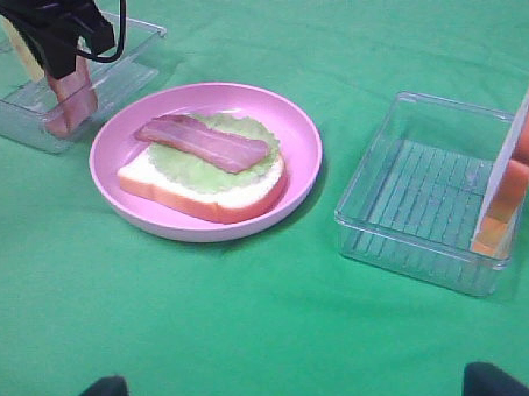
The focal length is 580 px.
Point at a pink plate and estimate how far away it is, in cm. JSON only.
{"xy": [115, 146], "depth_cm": 54.0}
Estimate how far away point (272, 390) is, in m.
0.396
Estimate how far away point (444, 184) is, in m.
0.537
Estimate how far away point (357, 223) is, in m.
0.444
